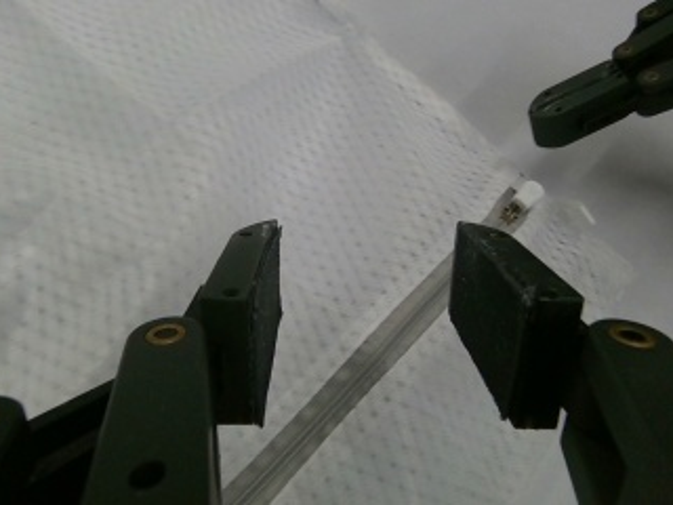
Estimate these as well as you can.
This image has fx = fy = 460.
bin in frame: 0
measured distance the surface at 337,442 to the surface at 36,308 (cm): 11.2
pixel of the zipper track: 371,362
distant one of the surface at 251,417, the surface at 457,384: surface at 457,384
